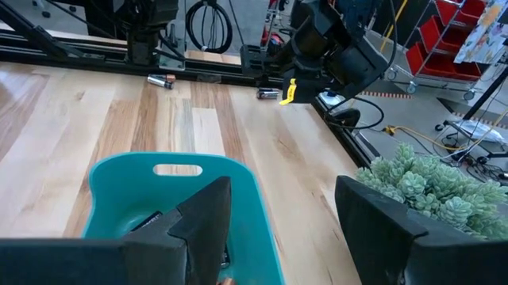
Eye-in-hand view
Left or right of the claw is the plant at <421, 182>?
Right.
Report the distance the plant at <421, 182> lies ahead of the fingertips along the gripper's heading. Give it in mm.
95 millimeters.
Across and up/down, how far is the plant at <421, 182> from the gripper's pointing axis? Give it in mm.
Right by 127 millimeters; down by 51 millimeters.
